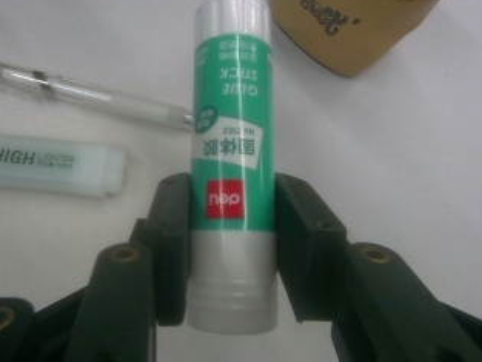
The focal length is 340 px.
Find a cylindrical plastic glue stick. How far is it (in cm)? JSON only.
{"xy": [231, 285], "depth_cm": 7.1}
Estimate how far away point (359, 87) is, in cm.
20.0
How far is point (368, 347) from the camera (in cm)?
5.4
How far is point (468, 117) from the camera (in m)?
0.200
